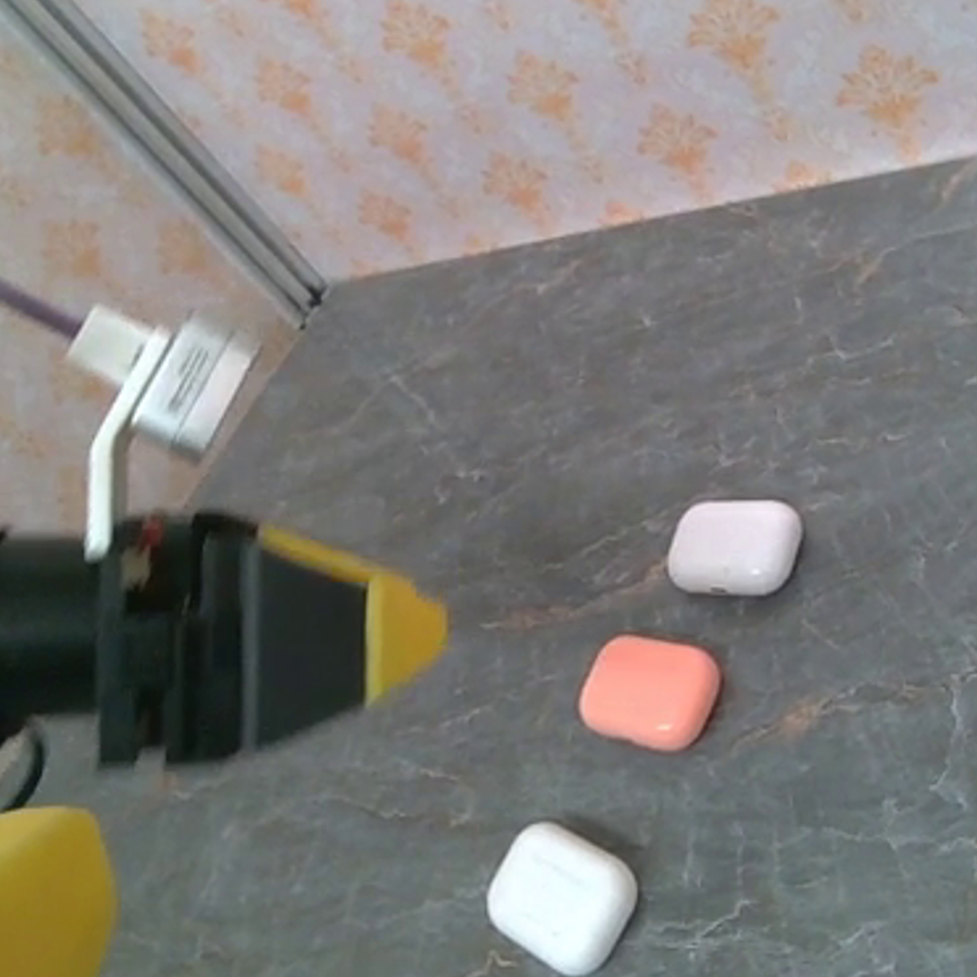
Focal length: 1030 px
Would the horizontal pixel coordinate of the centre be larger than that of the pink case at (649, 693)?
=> No.
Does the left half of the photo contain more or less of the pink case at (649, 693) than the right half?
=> Less.
